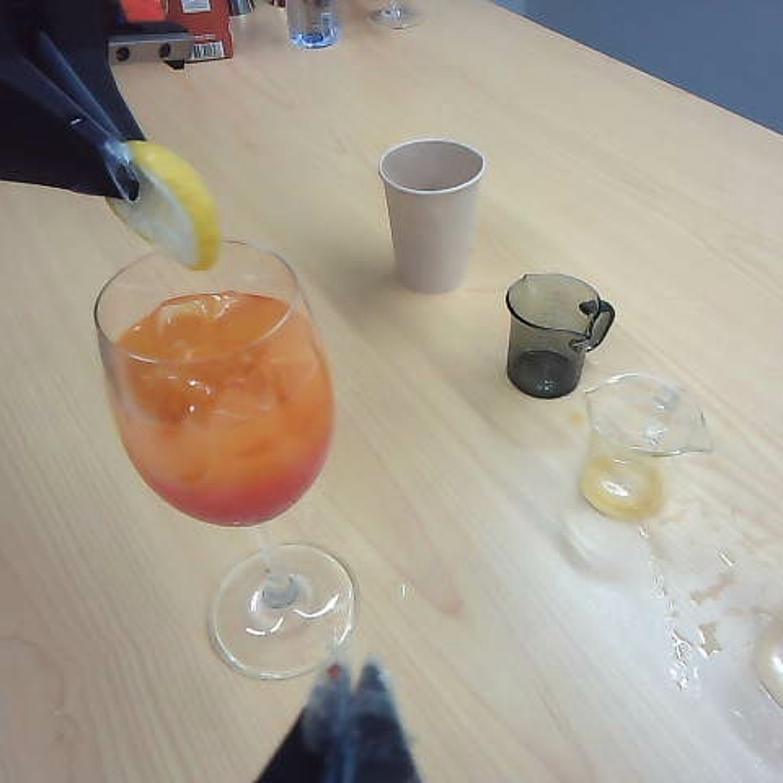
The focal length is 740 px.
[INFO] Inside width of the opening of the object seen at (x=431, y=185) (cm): 6.9 cm
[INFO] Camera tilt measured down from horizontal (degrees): 45°
